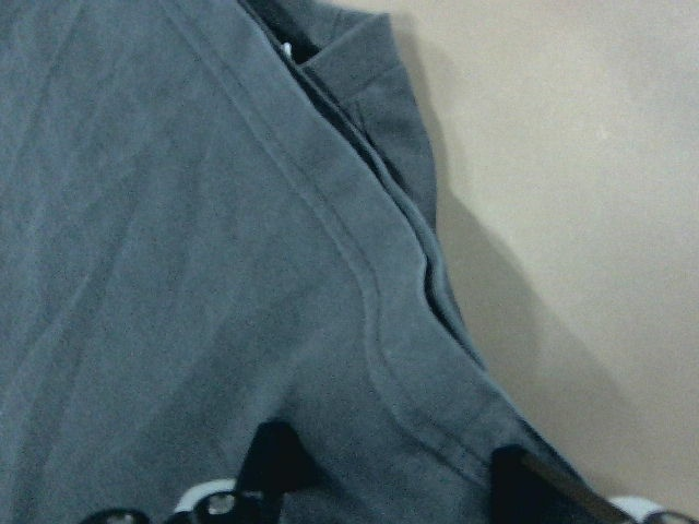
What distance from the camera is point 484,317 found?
0.487 feet

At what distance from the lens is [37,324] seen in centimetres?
19.0

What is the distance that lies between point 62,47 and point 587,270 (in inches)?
8.37

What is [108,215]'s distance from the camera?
0.188 meters

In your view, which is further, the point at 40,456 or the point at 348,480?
the point at 40,456

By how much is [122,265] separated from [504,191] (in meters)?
0.135

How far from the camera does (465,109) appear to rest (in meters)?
0.159

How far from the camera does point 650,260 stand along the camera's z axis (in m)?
0.137

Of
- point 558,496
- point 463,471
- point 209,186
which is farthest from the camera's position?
point 209,186

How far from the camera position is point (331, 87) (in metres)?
0.169

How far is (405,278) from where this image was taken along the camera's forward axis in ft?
0.497

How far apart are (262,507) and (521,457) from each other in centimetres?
6.1

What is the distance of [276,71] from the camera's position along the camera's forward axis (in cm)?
17.3

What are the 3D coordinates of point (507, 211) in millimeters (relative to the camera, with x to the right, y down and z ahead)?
(47, -15, 151)

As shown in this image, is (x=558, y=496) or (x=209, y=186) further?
(x=209, y=186)

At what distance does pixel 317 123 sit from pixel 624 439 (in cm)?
12.8

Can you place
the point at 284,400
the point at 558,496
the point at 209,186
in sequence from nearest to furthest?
the point at 558,496
the point at 284,400
the point at 209,186

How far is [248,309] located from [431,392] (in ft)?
0.217

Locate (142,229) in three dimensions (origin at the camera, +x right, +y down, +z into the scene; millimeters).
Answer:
(-76, -11, 184)

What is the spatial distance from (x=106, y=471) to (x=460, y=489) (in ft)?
0.395

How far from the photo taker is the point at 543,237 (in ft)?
0.480

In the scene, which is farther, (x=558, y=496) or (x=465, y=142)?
(x=465, y=142)

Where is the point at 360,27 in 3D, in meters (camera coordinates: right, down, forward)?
(0.003, -0.077, 0.168)
